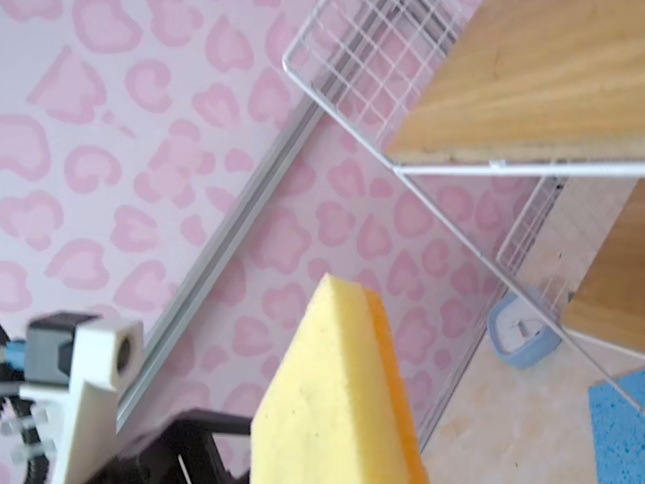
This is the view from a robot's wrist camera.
Figure out whether pixel column 21, row 282 or pixel column 440, row 151 is nearer the camera. Reply in plain English.
=> In the depth comparison of pixel column 440, row 151 and pixel column 21, row 282, the closer one is pixel column 440, row 151.
How far away from the viewer does the small light-blue clock located at column 523, row 333 sit in m? Reply in plain English.
=> The camera is separated from the small light-blue clock located at column 523, row 333 by 0.655 metres.
How distant is the small light-blue clock located at column 523, row 333 from pixel column 282, row 1 in m? Reply in plain English.
=> The vector from pixel column 282, row 1 to the small light-blue clock located at column 523, row 333 has a length of 0.522 metres.
Need the camera-distance difference: pixel column 117, row 63 minus pixel column 334, row 292. (Unit: m) Reply in plain English.
=> In this image, pixel column 117, row 63 is behind pixel column 334, row 292 by roughly 0.524 metres.
How far is pixel column 544, row 28 from where the picture was taken in m? Reply in plain English.
=> From the lens, pixel column 544, row 28 is about 0.210 metres away.
Along the camera's optical axis, how much farther is pixel column 282, row 1 than pixel column 616, row 99 in m? Reply in plain English.
=> In this image, pixel column 282, row 1 is behind pixel column 616, row 99 by roughly 0.573 metres.
Say how far pixel column 440, row 151 is from pixel column 544, row 28. (Unit: m) Reply in plain English.
=> A string stretched from pixel column 440, row 151 to pixel column 544, row 28 would measure 0.063 metres.
